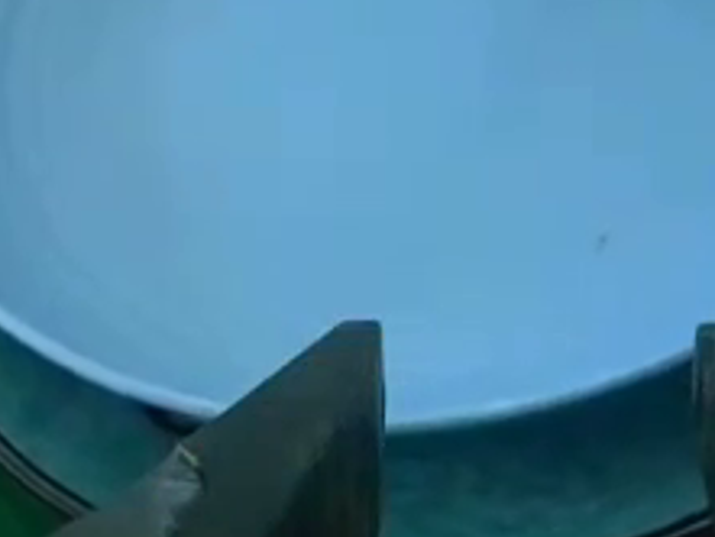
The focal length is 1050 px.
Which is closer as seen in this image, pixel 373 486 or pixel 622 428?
pixel 373 486

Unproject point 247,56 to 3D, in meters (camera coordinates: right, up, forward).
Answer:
(-0.022, 0.043, 0.211)

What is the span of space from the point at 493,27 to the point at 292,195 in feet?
0.172

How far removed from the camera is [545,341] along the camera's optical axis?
163 millimetres

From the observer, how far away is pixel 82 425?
0.552ft

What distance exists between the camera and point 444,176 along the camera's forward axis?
19.0 centimetres

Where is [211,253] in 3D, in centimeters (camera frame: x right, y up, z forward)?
(-2.5, 0.3, 18.8)

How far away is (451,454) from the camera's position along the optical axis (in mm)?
147

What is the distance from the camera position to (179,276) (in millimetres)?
185

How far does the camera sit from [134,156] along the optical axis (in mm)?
199

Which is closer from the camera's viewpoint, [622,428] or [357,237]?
[622,428]

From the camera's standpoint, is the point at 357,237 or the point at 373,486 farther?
the point at 357,237

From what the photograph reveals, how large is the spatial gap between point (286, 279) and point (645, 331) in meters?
0.062

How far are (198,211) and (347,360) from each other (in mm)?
103

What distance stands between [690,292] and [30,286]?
0.104m

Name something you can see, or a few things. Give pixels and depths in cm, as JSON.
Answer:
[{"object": "teal plate", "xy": [50, 438], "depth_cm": 17.0}]

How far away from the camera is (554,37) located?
0.199m

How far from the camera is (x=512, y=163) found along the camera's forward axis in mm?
187
